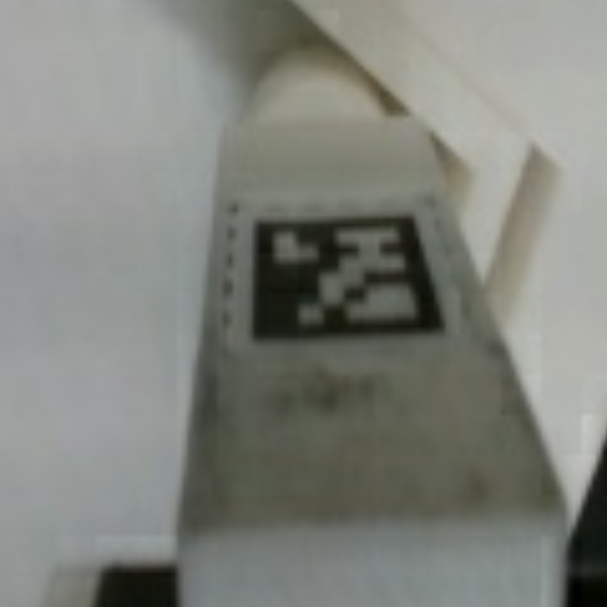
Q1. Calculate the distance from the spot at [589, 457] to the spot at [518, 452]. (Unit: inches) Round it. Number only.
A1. 3

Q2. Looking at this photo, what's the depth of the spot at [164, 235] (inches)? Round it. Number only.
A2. 6

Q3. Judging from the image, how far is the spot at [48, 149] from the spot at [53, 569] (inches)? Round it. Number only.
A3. 2

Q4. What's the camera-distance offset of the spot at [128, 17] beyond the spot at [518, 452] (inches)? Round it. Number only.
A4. 3

